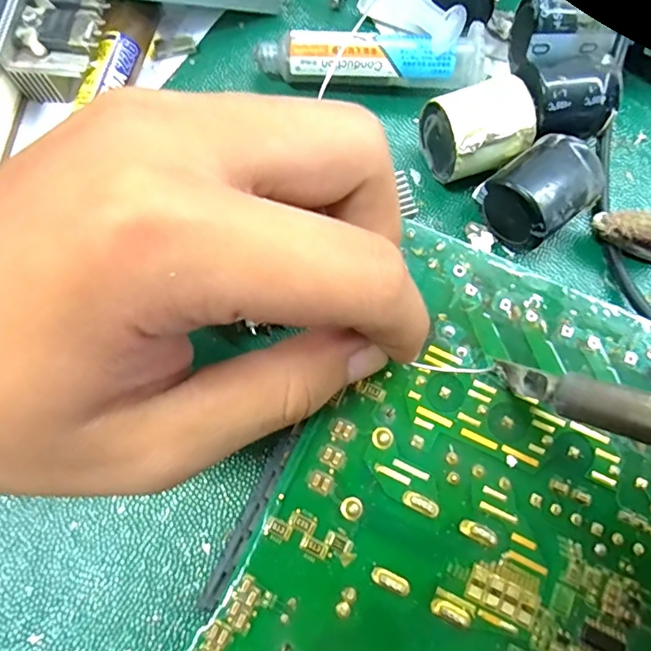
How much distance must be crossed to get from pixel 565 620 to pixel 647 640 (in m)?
0.02

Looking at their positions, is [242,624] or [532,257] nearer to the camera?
[242,624]

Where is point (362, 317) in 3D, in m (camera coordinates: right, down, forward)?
(0.007, -0.001, 0.087)

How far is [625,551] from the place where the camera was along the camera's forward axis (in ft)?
0.40

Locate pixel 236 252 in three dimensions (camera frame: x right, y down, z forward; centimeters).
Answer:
(-1.4, -1.1, 7.4)

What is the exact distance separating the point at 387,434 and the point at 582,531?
0.179ft

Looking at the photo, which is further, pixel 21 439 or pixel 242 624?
pixel 242 624

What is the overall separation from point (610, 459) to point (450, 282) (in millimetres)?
64

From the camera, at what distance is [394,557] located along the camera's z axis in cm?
12.0

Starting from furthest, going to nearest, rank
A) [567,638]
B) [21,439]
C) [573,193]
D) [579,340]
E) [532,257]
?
1. [532,257]
2. [573,193]
3. [579,340]
4. [567,638]
5. [21,439]

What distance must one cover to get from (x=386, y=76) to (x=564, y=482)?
0.526ft

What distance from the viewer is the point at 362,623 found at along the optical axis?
0.378 ft

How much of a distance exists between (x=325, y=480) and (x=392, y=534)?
0.071 ft

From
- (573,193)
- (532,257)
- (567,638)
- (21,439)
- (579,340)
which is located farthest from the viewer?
(532,257)

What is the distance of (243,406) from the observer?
3.95 inches

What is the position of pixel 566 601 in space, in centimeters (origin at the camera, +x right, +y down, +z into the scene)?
(5.9, 6.8, 11.7)

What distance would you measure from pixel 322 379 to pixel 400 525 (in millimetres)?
46

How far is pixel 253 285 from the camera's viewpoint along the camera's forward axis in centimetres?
7.6

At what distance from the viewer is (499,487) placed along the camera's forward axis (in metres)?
0.12

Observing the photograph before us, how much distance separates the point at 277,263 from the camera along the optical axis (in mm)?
76

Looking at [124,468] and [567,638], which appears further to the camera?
[567,638]

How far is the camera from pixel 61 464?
3.47 inches

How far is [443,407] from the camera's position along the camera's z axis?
132mm
